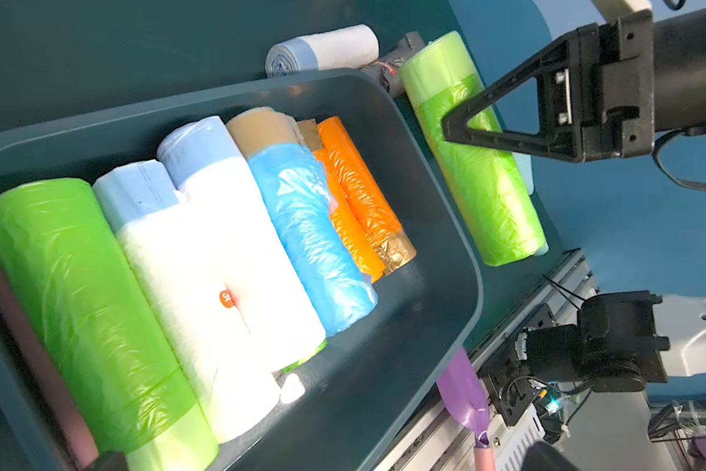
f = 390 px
TCP vertical move in camera frame for the white roll at (327, 47)	up
the storage box at (447, 244) forward separation from the fingertips along the tool axis	0.278 meters
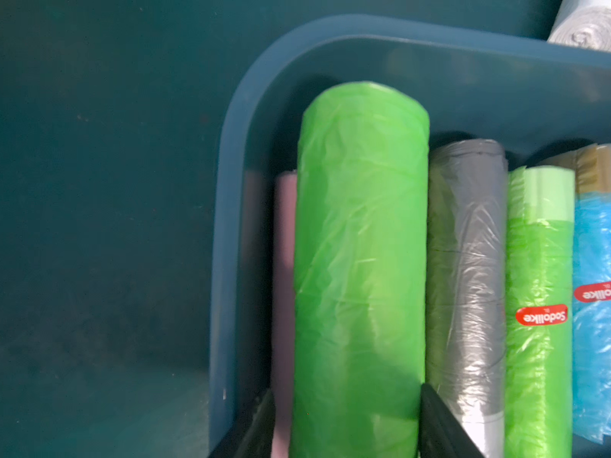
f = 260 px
TCP vertical move in camera frame for the grey roll at (466, 258)	up
the labelled green roll at (539, 277) forward separation from the fingertips along the tool axis	0.047 meters
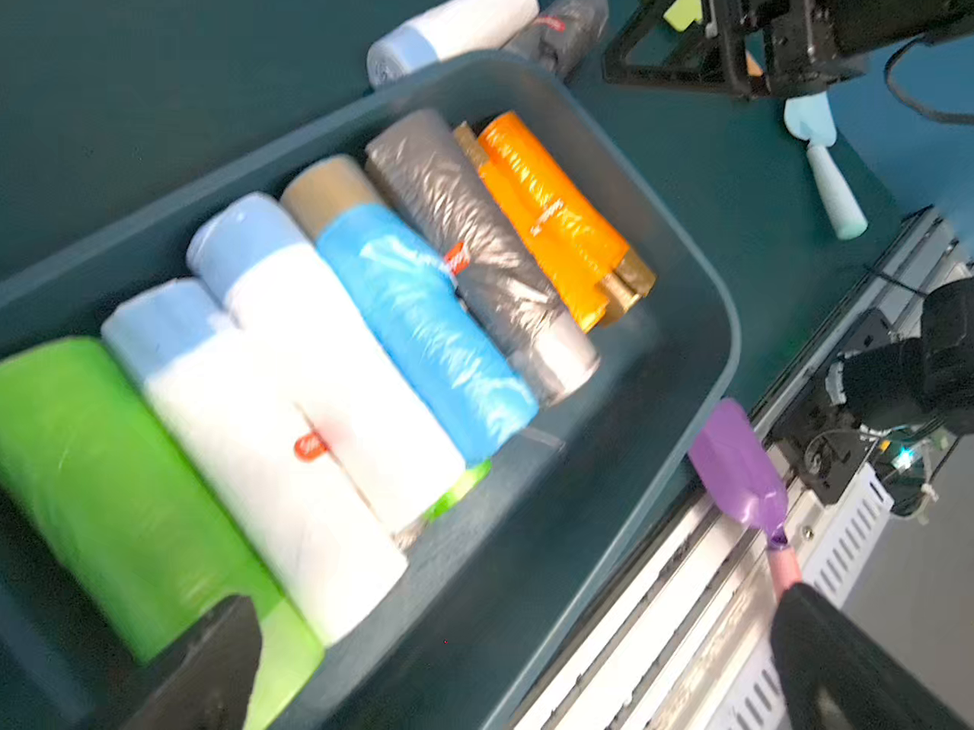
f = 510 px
TCP vertical move in camera frame for the grey roll at (570, 26)	up
the grey roll at (570, 26) forward separation from the fingertips along the tool axis	0.389 meters
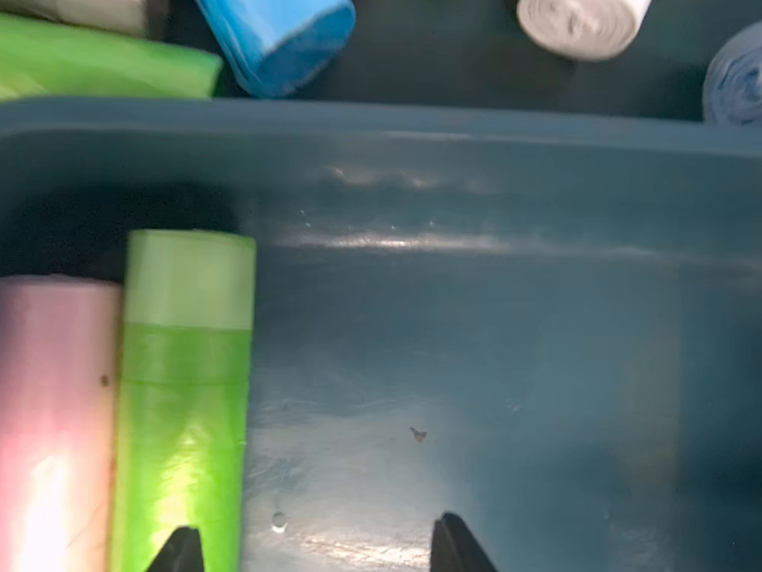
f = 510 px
the shallow dark-teal plastic storage box at (533, 386) forward separation from the fingertips along the tool axis	0.092 meters
